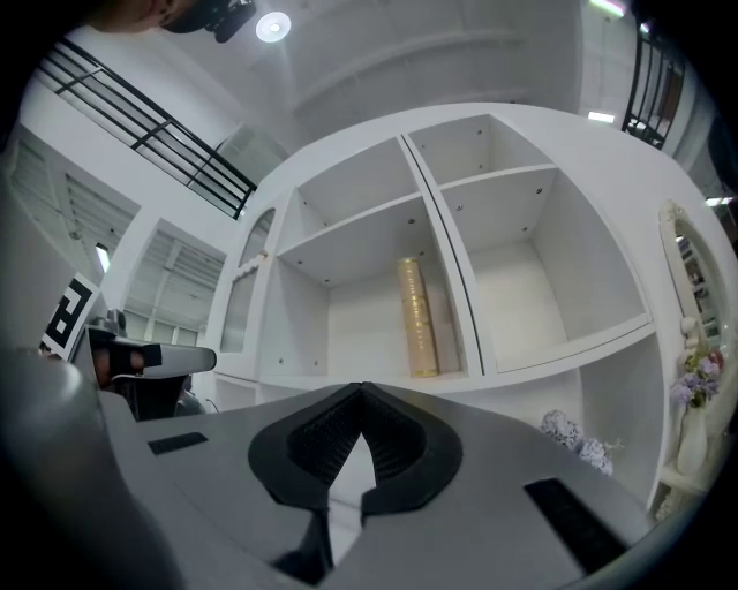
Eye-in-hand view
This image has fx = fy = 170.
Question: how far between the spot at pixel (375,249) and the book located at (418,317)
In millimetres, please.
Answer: approx. 223 millimetres

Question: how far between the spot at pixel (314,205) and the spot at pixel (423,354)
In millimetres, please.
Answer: approx. 657 millimetres

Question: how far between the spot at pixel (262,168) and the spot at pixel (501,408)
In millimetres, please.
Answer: approx. 4253 millimetres

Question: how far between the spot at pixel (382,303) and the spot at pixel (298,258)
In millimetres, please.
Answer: approx. 274 millimetres

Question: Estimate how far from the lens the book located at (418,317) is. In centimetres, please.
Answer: approx. 29.2 centimetres

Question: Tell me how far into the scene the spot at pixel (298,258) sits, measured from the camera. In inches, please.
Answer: approx. 17.9 inches

